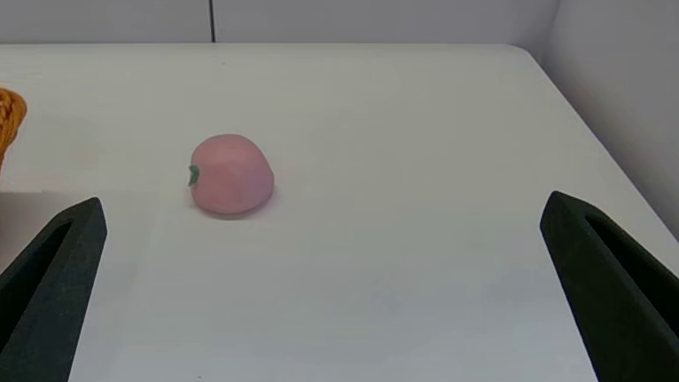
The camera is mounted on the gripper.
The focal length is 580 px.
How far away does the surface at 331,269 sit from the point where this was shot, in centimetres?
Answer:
39.4 cm.
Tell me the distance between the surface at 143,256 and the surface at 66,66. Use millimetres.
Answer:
336 mm.
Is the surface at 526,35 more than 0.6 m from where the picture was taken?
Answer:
Yep.
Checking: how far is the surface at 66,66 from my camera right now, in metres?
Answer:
0.604 m.
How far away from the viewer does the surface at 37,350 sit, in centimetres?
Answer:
8.0 cm.
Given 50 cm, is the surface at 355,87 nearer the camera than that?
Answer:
Nope.
